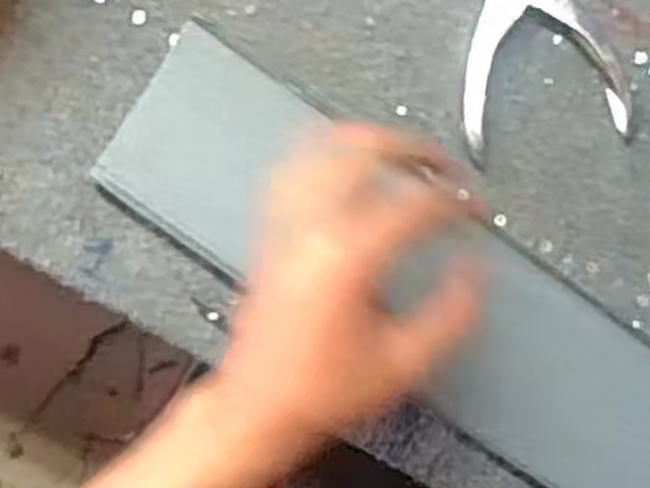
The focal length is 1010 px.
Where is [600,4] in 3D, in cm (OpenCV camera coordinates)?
(16.4, -14.2, 59.4)

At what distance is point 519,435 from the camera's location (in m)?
0.58

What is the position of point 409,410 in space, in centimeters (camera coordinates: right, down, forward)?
(4.9, 9.7, 58.2)

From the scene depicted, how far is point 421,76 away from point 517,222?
10.2 cm

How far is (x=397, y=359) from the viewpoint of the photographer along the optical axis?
46.3 cm

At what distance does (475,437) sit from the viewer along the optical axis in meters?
0.58

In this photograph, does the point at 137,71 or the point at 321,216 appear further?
the point at 137,71

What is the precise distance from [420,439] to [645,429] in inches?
5.27

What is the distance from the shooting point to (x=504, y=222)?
0.59 metres

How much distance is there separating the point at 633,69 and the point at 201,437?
33.2cm

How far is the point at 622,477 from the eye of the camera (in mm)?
577

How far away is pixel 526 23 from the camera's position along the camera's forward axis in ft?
1.92

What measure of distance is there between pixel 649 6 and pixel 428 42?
0.439ft

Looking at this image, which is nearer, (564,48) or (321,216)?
(321,216)

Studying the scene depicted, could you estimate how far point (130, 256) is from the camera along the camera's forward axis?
0.59 metres

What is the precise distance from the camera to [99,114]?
59.8cm

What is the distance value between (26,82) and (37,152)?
4.0 centimetres

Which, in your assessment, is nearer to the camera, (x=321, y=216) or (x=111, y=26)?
(x=321, y=216)

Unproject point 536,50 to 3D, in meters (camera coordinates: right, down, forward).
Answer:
(0.124, -0.113, 0.587)

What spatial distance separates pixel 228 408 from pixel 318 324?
0.184 feet

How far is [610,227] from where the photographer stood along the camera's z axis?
0.59 metres
